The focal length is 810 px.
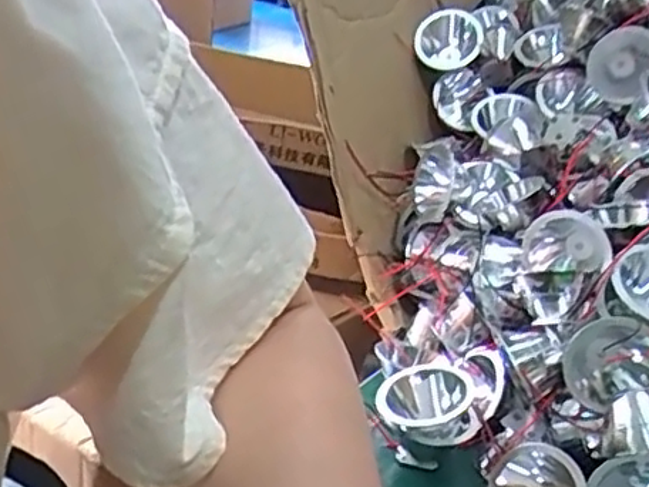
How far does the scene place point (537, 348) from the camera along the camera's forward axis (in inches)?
15.00

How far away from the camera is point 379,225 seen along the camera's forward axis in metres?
0.500

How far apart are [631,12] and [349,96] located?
17.7 centimetres

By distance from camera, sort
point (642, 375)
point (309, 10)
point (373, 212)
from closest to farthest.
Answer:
point (642, 375)
point (309, 10)
point (373, 212)

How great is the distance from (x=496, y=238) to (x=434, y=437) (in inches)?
5.51

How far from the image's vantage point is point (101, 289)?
208 millimetres

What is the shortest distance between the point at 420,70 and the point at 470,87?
36 mm

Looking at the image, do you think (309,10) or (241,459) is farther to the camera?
(309,10)

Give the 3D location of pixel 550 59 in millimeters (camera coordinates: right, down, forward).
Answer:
(147, -120, 537)

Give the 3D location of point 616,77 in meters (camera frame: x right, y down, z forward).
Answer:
(0.173, -0.098, 0.490)

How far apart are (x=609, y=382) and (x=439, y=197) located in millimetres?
157

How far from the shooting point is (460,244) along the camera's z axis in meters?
0.477

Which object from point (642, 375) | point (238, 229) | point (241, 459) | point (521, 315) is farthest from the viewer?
point (521, 315)

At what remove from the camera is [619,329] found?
37.1 cm

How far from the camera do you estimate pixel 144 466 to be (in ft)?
0.811

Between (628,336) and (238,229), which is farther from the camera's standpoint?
(628,336)

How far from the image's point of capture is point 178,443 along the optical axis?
9.37 inches

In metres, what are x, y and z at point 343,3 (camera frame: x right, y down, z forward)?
(0.011, -0.141, 0.484)

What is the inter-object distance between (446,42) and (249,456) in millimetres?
385

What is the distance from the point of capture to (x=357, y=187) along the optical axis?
0.481 metres

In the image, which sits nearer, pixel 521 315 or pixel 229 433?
pixel 229 433

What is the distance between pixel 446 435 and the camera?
0.362m

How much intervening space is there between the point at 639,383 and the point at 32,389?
0.809 feet
